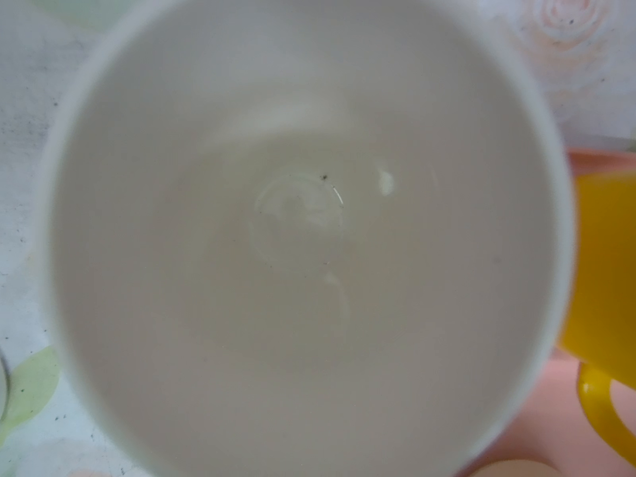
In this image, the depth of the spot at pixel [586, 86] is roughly 6.1 in.
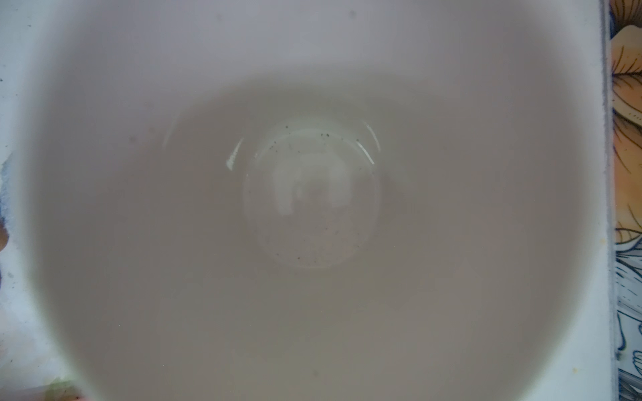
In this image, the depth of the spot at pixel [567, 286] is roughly 2.0 in.
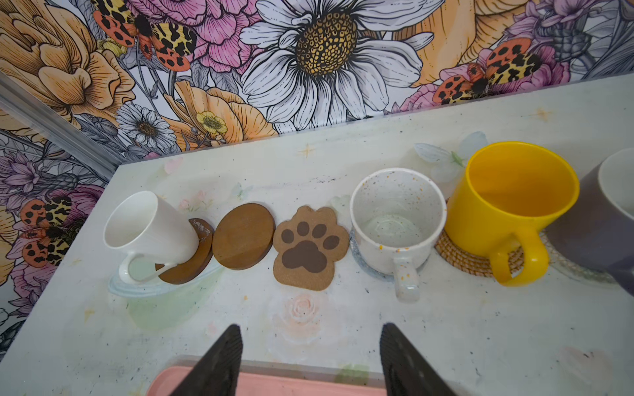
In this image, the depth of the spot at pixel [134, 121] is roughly 20.1 in.
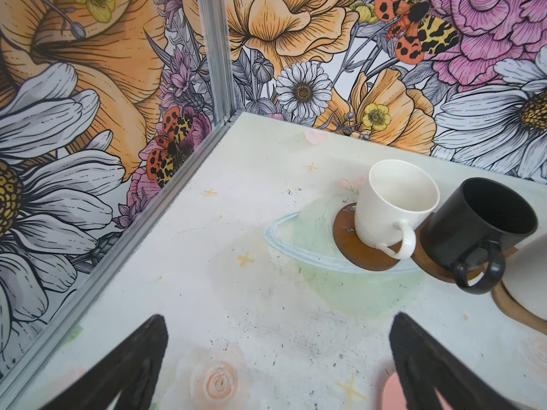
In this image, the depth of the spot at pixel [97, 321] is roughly 11.1 in.
